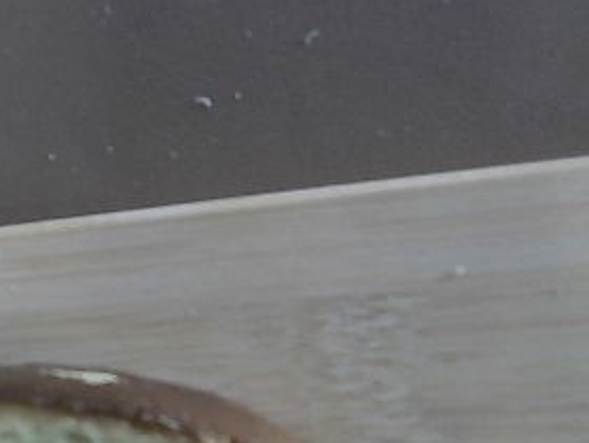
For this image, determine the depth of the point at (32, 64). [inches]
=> Around 7.0 inches.
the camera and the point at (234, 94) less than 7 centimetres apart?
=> No.
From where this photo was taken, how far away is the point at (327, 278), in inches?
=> It's roughly 6.2 inches from the lens.
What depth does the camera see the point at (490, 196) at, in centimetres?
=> Around 15.6 centimetres.
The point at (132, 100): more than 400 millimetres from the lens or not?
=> No.
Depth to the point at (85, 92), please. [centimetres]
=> It's about 17.6 centimetres away.
